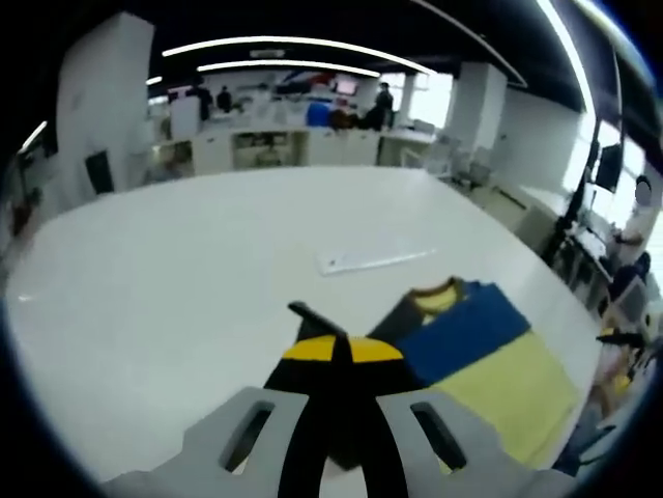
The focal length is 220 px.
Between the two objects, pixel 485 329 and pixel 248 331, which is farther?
pixel 485 329

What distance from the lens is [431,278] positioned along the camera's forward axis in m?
0.419

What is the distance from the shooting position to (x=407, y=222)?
594 millimetres

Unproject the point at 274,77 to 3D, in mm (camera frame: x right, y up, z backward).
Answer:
(-1785, 4495, -4541)

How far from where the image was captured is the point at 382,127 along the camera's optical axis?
7.837ft

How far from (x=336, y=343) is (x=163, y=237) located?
54.3 cm

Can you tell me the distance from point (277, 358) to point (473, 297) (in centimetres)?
37.1

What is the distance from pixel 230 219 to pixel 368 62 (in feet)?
22.291

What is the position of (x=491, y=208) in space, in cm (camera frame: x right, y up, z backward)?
(252.4, 58.2, -299.9)

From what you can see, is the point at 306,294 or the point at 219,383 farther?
the point at 306,294

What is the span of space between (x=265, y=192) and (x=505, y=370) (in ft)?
2.455

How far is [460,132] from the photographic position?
11.275ft

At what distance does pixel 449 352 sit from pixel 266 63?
6.590m

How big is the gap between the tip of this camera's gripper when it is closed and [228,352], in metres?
0.219

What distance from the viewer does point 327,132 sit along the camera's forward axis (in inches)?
79.04

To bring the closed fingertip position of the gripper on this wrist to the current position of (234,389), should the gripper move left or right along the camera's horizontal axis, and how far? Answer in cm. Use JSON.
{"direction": "left", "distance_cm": 12.9}

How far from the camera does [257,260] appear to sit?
0.404 metres

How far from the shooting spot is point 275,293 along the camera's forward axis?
1.144ft

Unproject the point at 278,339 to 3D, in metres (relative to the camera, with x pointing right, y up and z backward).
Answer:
(-0.087, -0.136, -0.281)

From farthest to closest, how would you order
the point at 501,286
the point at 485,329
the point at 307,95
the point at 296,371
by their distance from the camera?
the point at 307,95
the point at 501,286
the point at 485,329
the point at 296,371

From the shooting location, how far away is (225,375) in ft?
0.723

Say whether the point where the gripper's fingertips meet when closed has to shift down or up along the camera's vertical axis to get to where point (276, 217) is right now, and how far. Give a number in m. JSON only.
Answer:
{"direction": "up", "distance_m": 0.115}

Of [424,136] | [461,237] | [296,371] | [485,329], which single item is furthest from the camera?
[424,136]

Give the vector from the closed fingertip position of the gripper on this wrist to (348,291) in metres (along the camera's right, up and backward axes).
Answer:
(0.018, -0.032, -0.249)

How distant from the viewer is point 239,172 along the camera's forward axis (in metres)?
0.772

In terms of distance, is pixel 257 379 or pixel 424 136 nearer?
pixel 257 379

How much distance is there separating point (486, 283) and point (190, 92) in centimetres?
507.3
